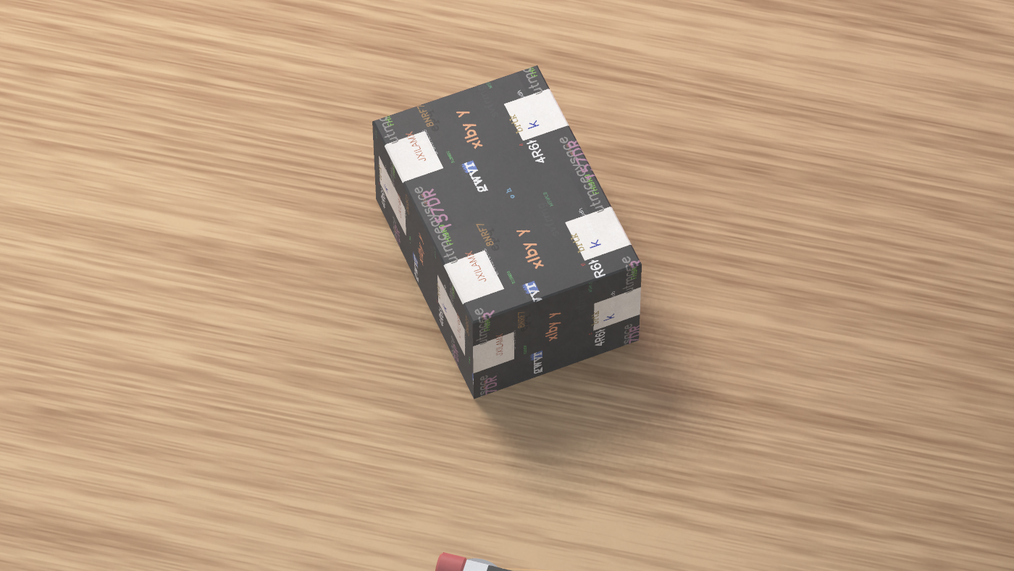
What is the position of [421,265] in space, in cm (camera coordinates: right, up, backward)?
(-3.8, 0.9, -198.2)

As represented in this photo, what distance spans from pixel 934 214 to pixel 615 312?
0.546 ft

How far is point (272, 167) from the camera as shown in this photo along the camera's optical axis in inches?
80.31

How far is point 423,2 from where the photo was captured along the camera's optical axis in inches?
82.34

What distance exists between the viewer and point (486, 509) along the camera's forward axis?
1939 millimetres

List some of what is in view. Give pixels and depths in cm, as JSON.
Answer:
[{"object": "box", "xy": [507, 231], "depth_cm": 194.4}]

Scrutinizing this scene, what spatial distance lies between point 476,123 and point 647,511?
0.621 feet

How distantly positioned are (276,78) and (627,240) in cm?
21.7

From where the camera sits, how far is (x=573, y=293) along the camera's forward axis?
76.06 inches

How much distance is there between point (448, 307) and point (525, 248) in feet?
0.148

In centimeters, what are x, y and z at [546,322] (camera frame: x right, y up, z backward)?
(1.7, -1.6, -194.2)

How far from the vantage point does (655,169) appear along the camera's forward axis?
80.24 inches

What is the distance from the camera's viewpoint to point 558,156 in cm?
196.6

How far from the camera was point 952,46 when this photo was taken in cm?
207.6

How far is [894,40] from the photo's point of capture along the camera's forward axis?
2.078 meters
